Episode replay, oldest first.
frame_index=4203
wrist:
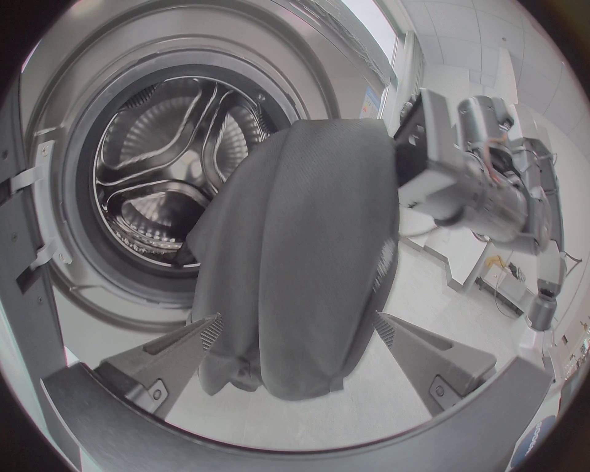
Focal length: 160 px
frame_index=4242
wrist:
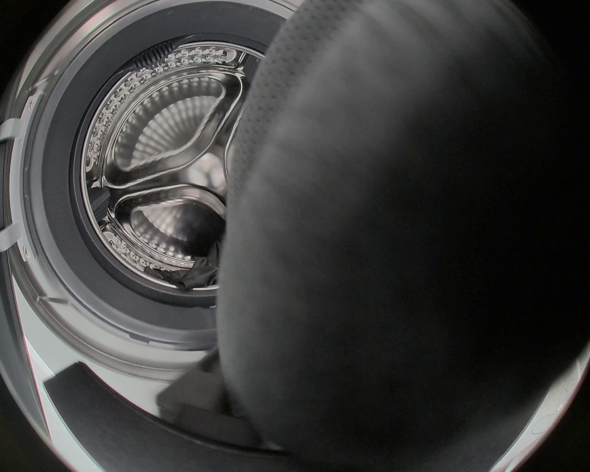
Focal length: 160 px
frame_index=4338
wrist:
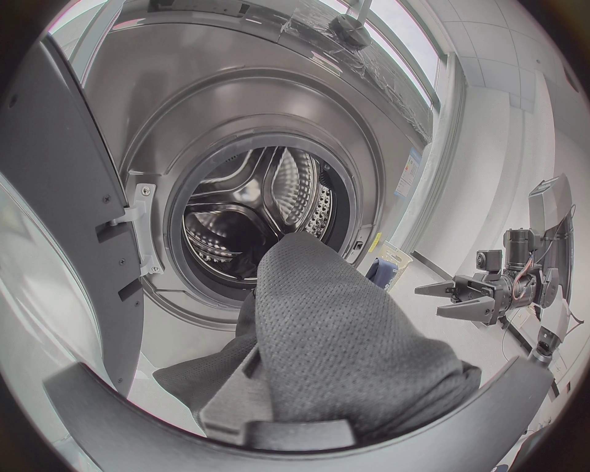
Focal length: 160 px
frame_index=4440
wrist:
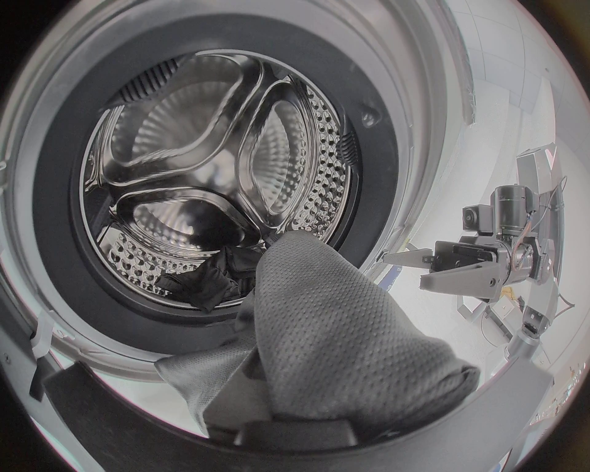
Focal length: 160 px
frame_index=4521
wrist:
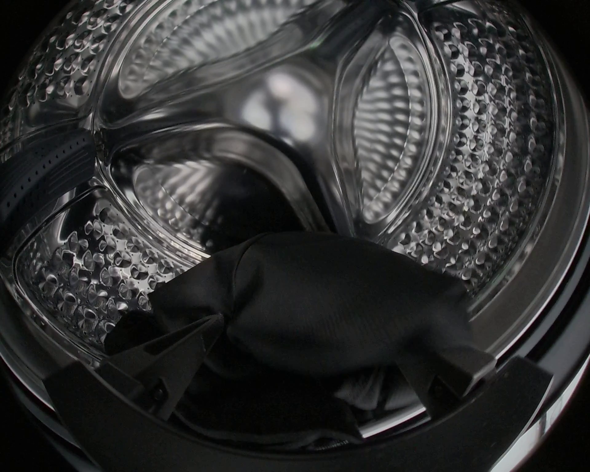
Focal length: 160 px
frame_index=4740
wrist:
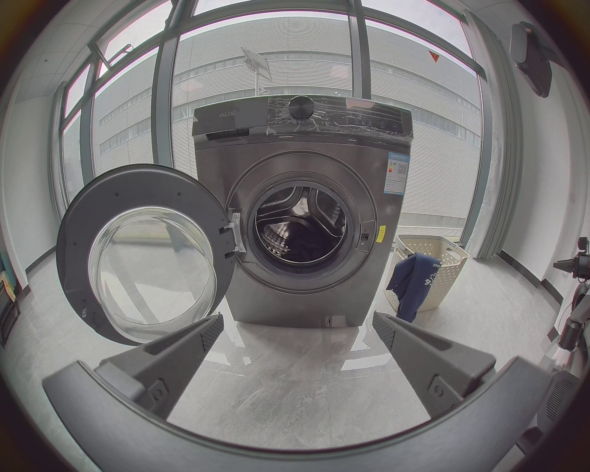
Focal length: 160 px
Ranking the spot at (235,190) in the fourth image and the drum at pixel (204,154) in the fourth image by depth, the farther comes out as the spot at (235,190) in the fourth image.
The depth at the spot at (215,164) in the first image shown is 387 millimeters.
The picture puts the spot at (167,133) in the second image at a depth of 249 millimeters.
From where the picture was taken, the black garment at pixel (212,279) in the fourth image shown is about 251 millimeters away.
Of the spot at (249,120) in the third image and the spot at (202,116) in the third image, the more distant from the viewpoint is the spot at (249,120) in the third image.
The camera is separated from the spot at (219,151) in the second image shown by 308 millimeters.
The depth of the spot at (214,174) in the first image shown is 398 millimeters.
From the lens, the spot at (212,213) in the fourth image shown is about 349 millimeters away.
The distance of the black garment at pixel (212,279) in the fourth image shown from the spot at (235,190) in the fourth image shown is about 200 millimeters.
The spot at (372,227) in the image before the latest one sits 251 millimeters from the camera.
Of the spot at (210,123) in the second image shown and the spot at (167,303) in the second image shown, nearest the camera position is the spot at (167,303) in the second image shown.
